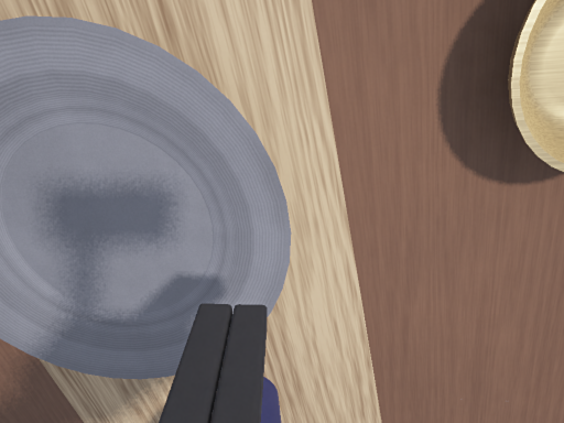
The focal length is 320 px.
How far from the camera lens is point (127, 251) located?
0.178 meters

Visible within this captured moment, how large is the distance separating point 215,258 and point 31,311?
0.116 m

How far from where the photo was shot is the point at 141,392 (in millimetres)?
228

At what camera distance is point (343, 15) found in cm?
13.6

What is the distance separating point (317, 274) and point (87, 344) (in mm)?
148

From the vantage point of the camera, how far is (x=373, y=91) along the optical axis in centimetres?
14.8

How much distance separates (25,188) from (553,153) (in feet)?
0.821

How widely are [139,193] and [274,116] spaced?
80 mm

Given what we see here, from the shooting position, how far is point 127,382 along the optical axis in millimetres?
224

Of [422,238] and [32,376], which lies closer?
[422,238]

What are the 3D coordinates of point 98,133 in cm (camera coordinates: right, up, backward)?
(-8.8, 3.7, -15.3)

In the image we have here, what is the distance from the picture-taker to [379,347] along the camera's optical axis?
0.209m

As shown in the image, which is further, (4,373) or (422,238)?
(4,373)

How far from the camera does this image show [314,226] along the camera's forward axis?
17.5cm

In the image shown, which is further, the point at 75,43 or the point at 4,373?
the point at 4,373

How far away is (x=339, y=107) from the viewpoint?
0.151 metres

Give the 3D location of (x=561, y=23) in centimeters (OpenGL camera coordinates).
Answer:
(11.7, 7.9, -13.3)
